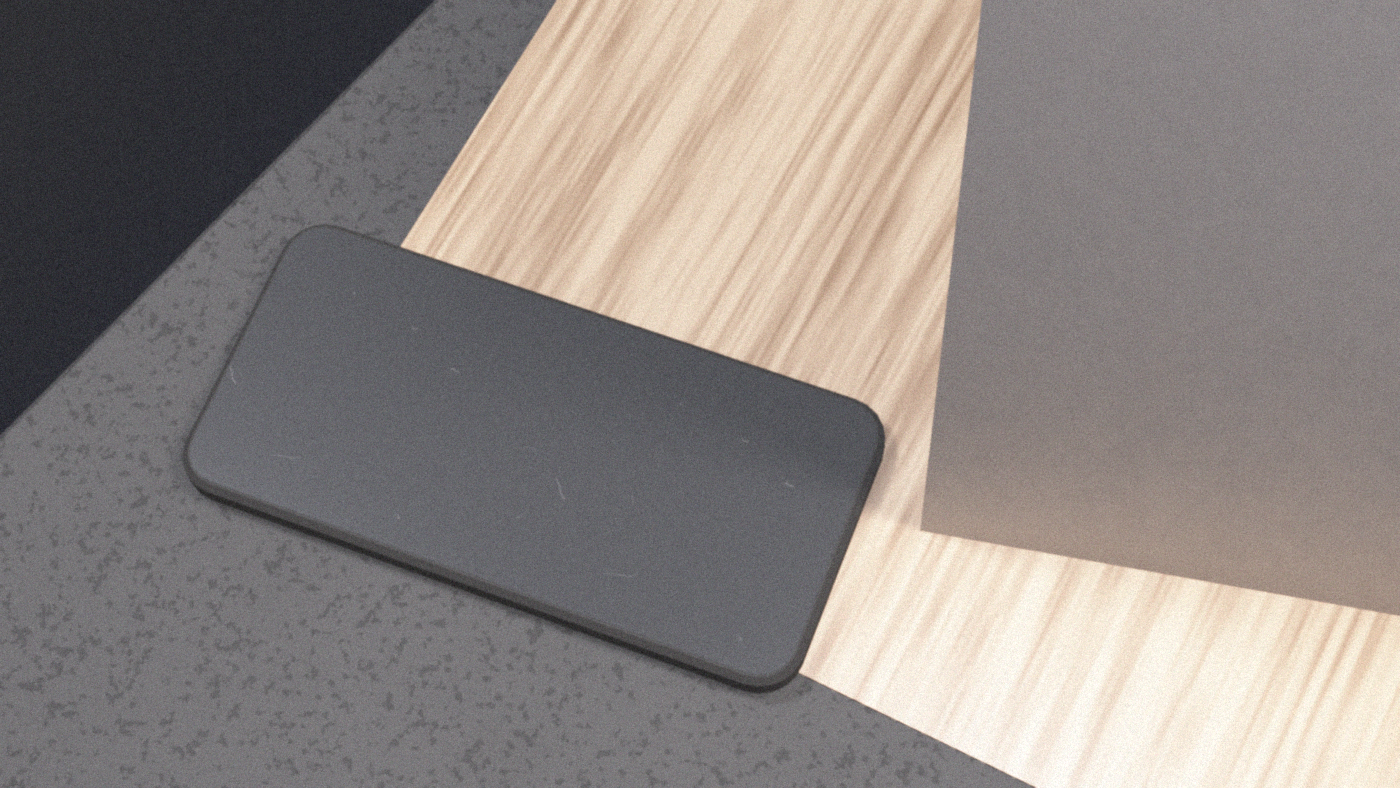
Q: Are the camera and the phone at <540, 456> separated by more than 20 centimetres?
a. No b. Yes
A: b. Yes
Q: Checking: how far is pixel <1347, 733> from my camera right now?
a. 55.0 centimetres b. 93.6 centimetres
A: a. 55.0 centimetres
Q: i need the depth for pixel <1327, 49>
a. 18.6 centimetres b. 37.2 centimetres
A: b. 37.2 centimetres
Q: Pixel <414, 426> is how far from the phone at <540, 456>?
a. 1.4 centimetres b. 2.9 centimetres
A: b. 2.9 centimetres
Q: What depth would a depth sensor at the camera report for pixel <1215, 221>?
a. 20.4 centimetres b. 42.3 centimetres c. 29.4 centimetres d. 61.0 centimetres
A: b. 42.3 centimetres
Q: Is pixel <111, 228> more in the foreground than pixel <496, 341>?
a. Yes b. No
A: b. No
